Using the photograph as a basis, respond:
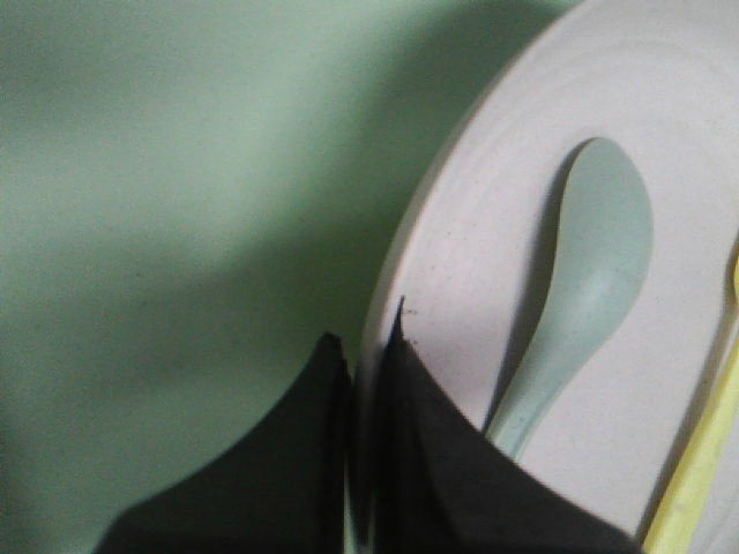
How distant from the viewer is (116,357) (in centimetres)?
13.6

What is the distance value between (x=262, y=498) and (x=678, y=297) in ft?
0.645

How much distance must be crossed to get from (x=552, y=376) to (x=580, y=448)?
0.038 meters

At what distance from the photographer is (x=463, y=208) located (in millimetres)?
153

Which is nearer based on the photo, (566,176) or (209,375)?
(209,375)

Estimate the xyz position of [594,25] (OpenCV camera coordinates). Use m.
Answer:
(0.059, -0.059, 0.150)

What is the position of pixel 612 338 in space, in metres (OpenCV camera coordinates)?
(0.084, 0.031, 0.199)

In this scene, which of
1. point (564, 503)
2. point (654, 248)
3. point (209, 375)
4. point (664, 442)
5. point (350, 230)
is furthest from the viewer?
point (664, 442)

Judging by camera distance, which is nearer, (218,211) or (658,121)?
(218,211)

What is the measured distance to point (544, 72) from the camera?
0.150 m

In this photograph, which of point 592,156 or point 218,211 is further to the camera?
point 592,156

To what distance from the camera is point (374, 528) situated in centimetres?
10.6

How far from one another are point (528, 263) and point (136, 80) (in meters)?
0.121

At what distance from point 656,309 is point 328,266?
0.408 ft

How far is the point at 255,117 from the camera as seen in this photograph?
158mm

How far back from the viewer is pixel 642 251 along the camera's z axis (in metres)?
0.189

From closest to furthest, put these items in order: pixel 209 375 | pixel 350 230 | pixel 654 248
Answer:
pixel 209 375, pixel 350 230, pixel 654 248

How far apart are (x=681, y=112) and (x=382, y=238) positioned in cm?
10.8

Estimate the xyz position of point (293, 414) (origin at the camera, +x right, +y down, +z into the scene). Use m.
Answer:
(-0.012, 0.025, 0.087)

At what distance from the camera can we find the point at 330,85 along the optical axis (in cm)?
17.1

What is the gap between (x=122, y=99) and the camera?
5.53 inches

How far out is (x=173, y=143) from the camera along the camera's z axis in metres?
0.146

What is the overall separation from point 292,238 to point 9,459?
0.084m
